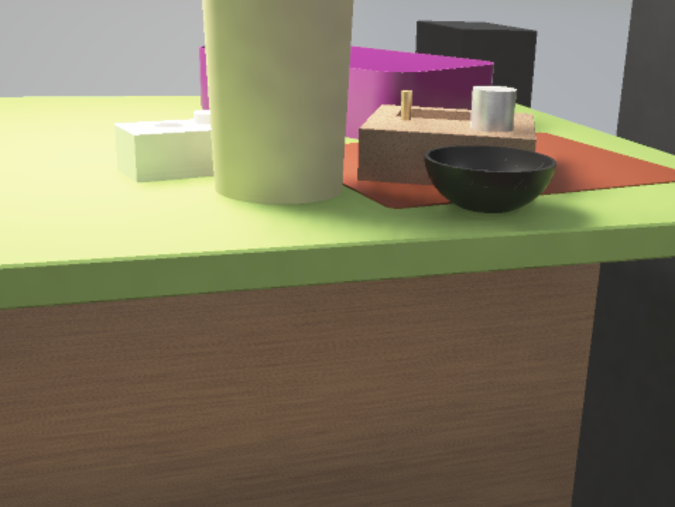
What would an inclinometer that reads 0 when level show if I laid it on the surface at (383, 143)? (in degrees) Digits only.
90

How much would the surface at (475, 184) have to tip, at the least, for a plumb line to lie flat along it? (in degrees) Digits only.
19

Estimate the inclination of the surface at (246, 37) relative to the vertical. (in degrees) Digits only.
2

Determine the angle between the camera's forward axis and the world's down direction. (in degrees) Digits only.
73

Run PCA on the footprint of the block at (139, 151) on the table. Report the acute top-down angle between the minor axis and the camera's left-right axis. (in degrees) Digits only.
60

